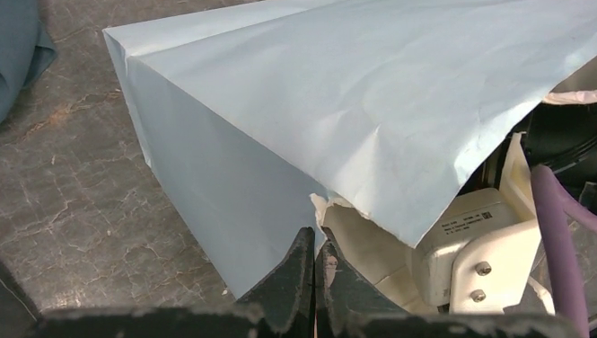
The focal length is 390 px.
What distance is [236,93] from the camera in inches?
6.81

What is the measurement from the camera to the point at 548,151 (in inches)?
6.90

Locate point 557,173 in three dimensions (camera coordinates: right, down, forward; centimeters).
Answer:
(12.3, 0.2, 17.6)

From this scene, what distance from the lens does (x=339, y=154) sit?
0.433ft

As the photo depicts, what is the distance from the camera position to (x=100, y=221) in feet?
1.048

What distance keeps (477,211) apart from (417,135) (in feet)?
0.160

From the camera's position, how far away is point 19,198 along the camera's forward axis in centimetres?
30.5

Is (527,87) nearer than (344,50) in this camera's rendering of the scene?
Yes

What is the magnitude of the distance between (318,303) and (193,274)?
274 mm

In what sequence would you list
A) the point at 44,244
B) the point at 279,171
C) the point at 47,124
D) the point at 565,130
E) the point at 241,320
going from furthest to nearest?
1. the point at 47,124
2. the point at 44,244
3. the point at 565,130
4. the point at 279,171
5. the point at 241,320

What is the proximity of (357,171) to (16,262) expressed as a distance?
0.951 ft

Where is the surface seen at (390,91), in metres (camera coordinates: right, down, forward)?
(0.035, -0.029, 0.146)

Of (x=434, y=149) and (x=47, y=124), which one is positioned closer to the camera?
(x=434, y=149)

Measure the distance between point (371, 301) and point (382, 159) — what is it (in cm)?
5.7

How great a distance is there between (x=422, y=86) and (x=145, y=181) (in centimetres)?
26.8

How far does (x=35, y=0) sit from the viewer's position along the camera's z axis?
32.0 cm

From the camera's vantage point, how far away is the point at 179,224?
34.0 centimetres

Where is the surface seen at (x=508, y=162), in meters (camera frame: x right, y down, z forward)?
(0.089, -0.003, 0.160)

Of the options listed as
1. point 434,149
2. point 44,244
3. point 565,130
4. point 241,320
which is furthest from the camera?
point 44,244

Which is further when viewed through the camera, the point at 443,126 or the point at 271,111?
the point at 271,111

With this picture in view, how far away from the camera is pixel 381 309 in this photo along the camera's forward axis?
75mm

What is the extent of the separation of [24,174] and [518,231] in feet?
1.115

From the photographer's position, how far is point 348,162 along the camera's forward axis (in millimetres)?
129
